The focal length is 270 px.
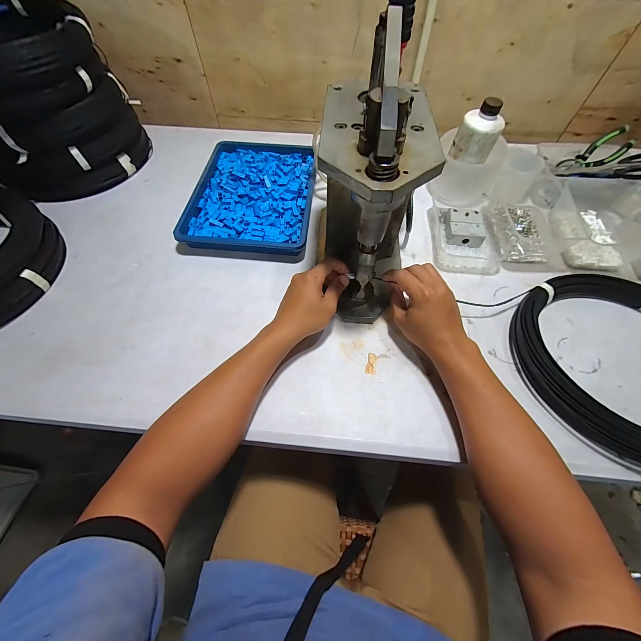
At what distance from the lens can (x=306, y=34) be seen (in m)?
0.64

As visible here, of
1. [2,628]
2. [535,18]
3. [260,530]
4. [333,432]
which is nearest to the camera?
[2,628]

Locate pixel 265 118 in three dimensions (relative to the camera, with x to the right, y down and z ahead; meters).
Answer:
(-0.163, -0.595, 0.800)

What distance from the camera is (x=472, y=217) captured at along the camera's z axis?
0.52 metres

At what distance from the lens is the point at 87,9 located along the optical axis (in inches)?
24.76

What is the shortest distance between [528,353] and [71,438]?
1.39m

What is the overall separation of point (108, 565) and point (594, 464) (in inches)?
20.25

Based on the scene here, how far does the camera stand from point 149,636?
0.22 metres

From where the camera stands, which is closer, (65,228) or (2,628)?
(2,628)

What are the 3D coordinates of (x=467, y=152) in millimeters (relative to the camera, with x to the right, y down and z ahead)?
(272, -311, 502)

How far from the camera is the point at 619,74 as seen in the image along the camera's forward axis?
0.65 meters

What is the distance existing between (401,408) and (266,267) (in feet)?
1.08

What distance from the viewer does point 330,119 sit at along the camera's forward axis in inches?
12.97

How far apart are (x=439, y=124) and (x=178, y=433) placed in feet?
3.15

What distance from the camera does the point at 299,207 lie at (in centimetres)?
54.1

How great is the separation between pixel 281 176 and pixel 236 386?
462mm

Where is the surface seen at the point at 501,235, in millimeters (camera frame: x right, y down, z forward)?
(349, -165, 525)

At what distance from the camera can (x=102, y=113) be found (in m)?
0.52

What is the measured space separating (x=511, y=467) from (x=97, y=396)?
515mm

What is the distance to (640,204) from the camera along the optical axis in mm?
495

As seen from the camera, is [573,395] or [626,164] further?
[626,164]

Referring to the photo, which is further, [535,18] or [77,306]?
[535,18]

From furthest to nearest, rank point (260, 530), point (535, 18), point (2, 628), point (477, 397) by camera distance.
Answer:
1. point (535, 18)
2. point (260, 530)
3. point (477, 397)
4. point (2, 628)
